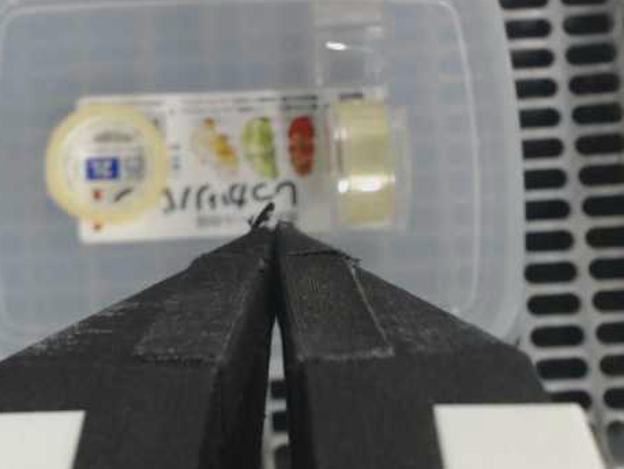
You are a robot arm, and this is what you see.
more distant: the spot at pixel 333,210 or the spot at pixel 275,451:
spot at pixel 275,451
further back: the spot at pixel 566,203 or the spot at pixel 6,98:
spot at pixel 566,203
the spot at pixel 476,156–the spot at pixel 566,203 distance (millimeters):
101
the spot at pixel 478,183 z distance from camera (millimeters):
322
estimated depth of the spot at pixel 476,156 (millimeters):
323
